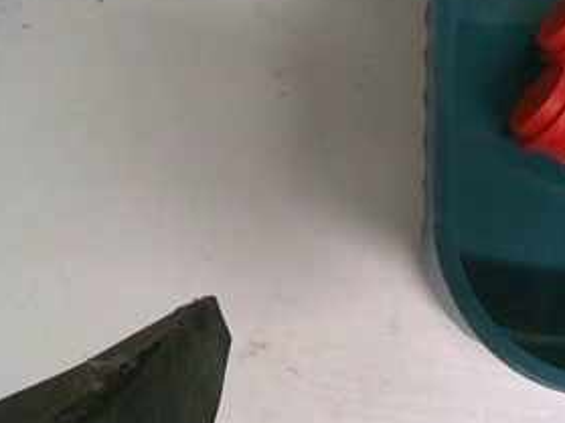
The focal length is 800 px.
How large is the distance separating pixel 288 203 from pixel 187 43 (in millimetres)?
66

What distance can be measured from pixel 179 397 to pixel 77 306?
152 millimetres

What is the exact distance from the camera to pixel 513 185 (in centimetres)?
28.1

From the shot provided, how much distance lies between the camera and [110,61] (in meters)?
0.282

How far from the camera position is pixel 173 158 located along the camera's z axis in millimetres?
278

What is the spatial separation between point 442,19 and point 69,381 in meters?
0.157

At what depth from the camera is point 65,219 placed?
0.273 metres

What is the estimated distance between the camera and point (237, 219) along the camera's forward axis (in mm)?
276

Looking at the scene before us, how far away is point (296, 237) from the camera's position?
0.276 meters

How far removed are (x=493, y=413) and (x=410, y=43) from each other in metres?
0.137

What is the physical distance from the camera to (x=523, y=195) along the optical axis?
0.281m

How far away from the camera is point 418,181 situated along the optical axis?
0.282 m

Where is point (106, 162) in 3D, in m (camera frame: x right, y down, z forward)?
(-0.057, -0.016, 0.276)

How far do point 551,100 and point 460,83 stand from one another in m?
0.039

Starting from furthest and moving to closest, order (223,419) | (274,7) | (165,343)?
(274,7)
(223,419)
(165,343)

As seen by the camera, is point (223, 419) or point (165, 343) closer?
point (165, 343)

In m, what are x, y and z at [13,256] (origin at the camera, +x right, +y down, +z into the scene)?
(-0.085, 0.014, 0.270)

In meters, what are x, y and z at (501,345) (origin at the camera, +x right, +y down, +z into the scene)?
(0.059, 0.036, 0.209)

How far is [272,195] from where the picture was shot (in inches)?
10.94

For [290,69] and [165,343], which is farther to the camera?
[290,69]

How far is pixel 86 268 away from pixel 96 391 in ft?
0.569

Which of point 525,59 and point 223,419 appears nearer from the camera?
point 223,419

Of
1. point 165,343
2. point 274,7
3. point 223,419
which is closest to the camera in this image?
point 165,343
